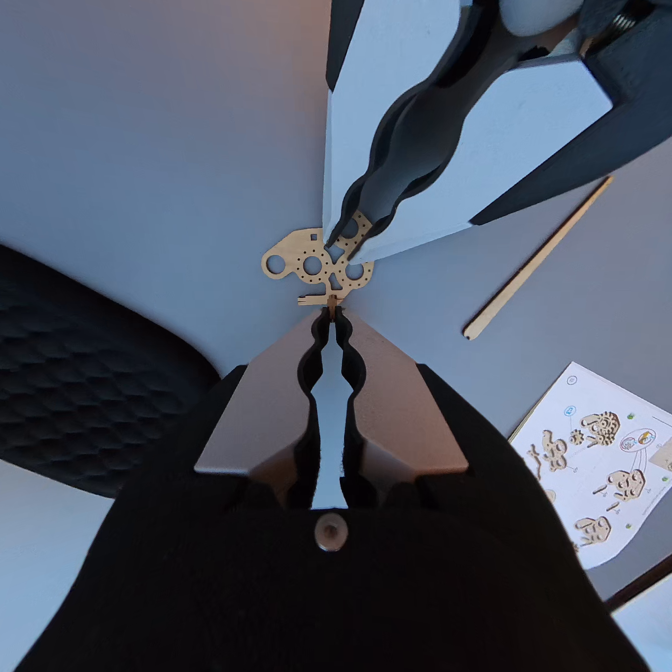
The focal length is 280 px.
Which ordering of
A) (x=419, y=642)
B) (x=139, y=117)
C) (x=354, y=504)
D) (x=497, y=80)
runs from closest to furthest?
(x=419, y=642)
(x=497, y=80)
(x=139, y=117)
(x=354, y=504)

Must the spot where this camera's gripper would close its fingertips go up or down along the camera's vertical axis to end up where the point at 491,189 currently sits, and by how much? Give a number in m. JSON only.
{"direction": "up", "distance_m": 0.032}

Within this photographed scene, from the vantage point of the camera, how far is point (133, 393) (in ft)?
0.531

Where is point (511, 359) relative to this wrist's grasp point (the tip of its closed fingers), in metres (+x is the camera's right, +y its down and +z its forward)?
(0.113, 0.028, 0.026)

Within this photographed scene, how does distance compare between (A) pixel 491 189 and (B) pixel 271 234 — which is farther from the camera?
(B) pixel 271 234

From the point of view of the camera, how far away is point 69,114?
131mm

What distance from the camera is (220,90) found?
0.129 meters

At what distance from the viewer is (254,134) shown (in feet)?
0.444

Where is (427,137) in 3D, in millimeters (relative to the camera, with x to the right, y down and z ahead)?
(44, -97, 137)

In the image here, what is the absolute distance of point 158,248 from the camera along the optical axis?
15.2 centimetres

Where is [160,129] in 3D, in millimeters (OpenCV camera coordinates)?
(-83, -98, 133)

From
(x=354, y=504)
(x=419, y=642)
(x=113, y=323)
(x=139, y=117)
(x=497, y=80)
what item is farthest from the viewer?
(x=354, y=504)

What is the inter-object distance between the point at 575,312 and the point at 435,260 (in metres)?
0.093

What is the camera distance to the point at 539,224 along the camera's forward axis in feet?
0.498

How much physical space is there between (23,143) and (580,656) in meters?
0.245

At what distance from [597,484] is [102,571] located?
0.295 meters

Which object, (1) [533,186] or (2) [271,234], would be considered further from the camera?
(2) [271,234]

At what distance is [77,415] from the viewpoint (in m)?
0.167

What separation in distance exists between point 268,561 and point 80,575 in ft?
0.109

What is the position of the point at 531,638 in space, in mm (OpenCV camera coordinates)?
(27, 42, 39)

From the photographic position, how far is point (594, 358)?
0.590ft

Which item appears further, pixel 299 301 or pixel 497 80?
pixel 299 301

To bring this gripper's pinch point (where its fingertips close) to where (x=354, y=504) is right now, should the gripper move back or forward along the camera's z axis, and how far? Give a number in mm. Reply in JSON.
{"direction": "forward", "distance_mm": 60}

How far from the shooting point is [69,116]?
131 millimetres

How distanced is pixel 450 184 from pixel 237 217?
10.6cm

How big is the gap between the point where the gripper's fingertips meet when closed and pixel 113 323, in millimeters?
119
